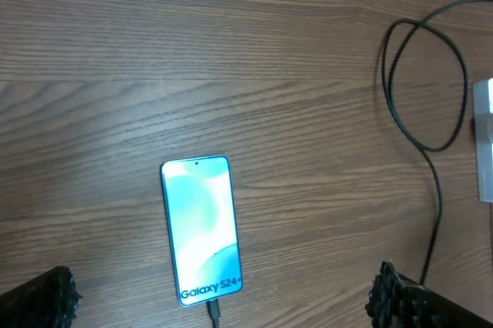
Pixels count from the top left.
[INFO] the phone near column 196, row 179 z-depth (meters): 0.338
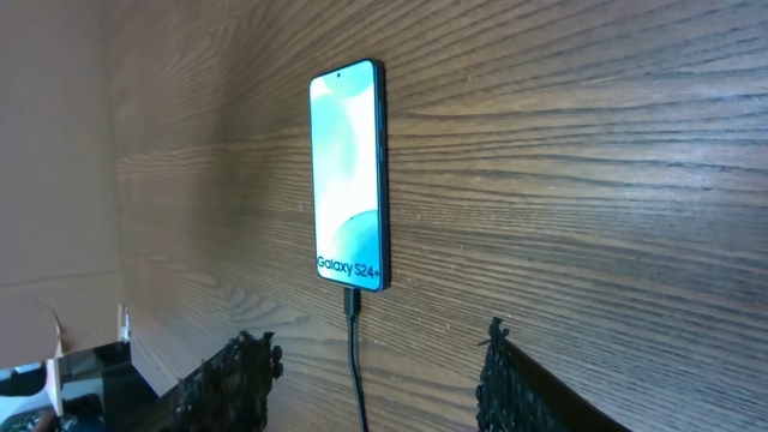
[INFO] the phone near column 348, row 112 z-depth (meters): 0.274
